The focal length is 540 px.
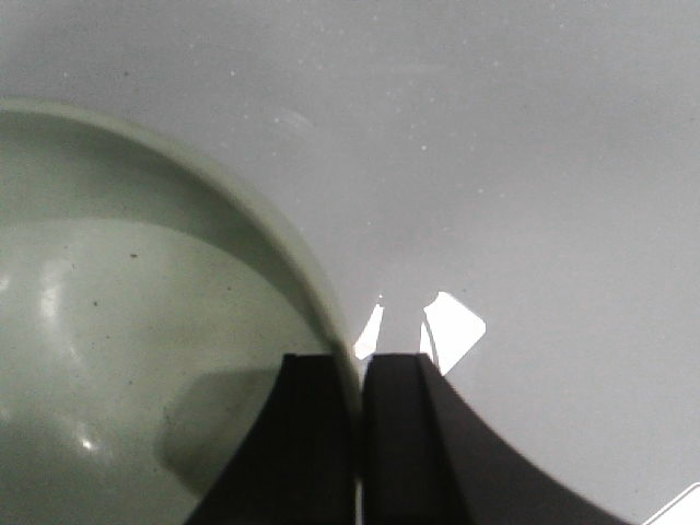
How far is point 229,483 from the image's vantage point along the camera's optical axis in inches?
2.96

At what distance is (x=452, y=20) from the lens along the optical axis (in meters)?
0.15

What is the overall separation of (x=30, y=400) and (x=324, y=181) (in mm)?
109

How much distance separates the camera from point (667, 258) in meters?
0.16

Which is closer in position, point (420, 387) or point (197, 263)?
point (420, 387)

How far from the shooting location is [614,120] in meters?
0.15

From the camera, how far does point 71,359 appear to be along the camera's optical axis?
0.16 metres

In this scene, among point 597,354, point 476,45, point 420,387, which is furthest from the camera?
point 597,354

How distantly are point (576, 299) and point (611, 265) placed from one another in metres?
0.01

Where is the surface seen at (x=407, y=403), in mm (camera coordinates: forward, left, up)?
(96, -11, -27)

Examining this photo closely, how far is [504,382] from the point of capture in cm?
17.8

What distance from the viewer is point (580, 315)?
0.17m

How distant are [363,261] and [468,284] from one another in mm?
34

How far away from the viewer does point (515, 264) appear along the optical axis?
0.17m

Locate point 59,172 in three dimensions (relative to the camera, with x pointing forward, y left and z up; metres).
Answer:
(0.145, 0.076, 0.021)

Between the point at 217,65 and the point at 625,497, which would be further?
the point at 625,497

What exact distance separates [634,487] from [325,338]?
0.391ft

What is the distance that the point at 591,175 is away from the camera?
15.8 centimetres

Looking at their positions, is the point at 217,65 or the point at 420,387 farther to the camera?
the point at 217,65

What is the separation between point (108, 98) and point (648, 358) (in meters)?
0.18

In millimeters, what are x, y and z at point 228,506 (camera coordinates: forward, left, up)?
(71, 15, -33)

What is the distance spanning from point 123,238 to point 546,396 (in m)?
0.14

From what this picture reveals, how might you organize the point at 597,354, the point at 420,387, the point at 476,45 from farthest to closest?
1. the point at 597,354
2. the point at 476,45
3. the point at 420,387
